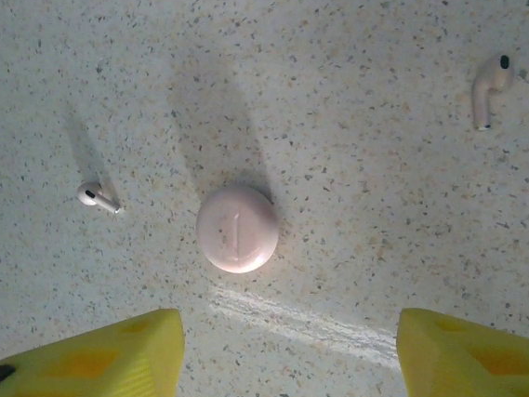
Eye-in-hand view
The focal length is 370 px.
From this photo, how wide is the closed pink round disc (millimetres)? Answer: 47
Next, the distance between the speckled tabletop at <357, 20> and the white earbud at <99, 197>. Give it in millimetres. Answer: 196
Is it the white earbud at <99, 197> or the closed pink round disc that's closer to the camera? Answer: closed pink round disc
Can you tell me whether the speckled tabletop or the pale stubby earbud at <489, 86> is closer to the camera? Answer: pale stubby earbud
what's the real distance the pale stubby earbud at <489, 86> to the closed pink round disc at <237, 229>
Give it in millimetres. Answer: 138
